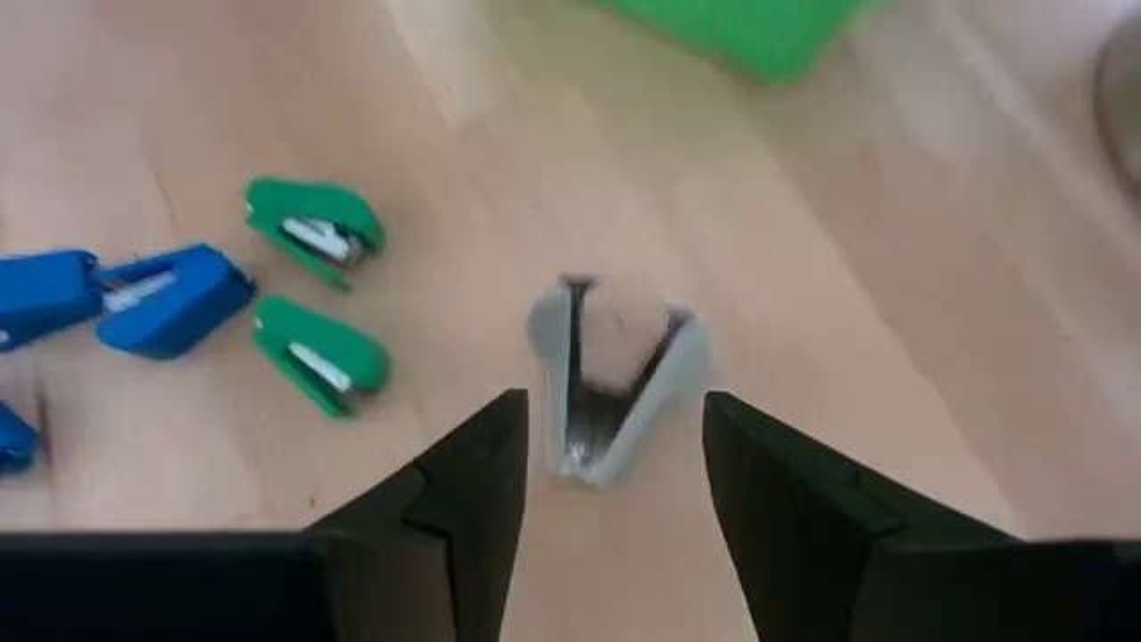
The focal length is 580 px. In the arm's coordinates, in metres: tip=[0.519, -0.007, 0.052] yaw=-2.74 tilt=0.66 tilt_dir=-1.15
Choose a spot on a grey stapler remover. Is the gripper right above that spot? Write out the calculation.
Grey stapler remover: at (598, 432)
Going straight down, the gripper lands at: (608, 449)
Error right in the image ≈ -0.003 m
Error up in the image ≈ 0.004 m
Image right, in the arm's axes = (cos(yaw), sin(yaw)) = (cos(-2.74), sin(-2.74)) = (-0.920, -0.391)
Image up, in the arm's axes = (-sin(yaw), cos(yaw)) = (0.391, -0.920)
Move = error right · image right + error up · image up = -0.003 · (-0.920, -0.391) + 0.004 · (0.391, -0.920) = (0.004, -0.003) m
Goal = tip + move = (0.519, -0.007) + (0.004, -0.003) = (0.523, -0.010) m
Length of the move = √(0.004² + (-0.003)²) = 0.005 m
Lined up (within 0.02 m)? 0.005 < 0.02, so yes
